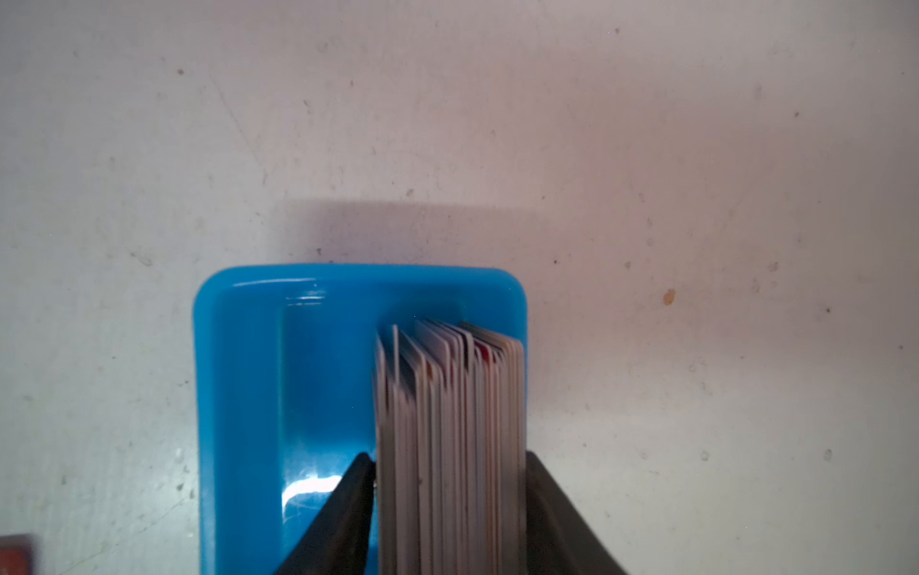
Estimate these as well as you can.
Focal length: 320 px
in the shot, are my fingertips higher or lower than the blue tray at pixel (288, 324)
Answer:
lower
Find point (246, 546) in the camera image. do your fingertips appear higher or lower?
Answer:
higher
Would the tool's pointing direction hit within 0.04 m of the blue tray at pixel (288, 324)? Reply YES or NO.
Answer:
NO
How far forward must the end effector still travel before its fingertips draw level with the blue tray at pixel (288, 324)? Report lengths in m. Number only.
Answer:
0.041
